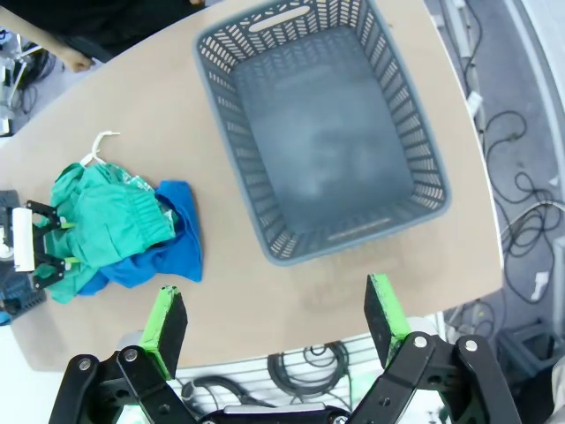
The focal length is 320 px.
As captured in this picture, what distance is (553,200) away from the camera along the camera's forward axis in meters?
1.16

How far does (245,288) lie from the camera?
0.51 metres

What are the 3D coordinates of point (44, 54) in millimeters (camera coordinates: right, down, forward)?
(-1533, -1067, 1452)

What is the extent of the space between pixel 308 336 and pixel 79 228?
0.41 meters

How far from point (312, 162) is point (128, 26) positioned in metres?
0.52

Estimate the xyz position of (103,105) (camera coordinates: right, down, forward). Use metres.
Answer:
(-0.327, -0.209, 0.500)

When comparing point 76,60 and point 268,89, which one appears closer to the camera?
point 268,89

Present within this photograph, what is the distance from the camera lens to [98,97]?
0.50 meters

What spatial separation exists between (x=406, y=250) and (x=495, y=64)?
129.1 cm

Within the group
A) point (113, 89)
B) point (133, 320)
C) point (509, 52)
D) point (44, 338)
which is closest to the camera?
point (113, 89)

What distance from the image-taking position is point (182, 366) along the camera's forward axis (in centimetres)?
55.3

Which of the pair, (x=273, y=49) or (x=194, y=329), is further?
(x=194, y=329)

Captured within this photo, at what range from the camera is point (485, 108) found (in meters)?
1.17

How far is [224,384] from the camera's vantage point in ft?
2.29

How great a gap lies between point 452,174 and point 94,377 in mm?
484

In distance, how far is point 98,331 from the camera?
1.901ft

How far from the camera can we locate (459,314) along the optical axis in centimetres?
130.1

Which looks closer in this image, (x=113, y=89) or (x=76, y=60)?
(x=113, y=89)

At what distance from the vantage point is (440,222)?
17.43 inches

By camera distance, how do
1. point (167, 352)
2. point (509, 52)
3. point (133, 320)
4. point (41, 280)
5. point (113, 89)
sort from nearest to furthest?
point (167, 352) → point (41, 280) → point (113, 89) → point (133, 320) → point (509, 52)

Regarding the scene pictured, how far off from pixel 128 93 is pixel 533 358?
5.765 ft

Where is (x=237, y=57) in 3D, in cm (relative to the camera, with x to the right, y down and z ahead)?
(-6.6, -24.0, 43.2)

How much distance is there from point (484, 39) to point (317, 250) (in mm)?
1467
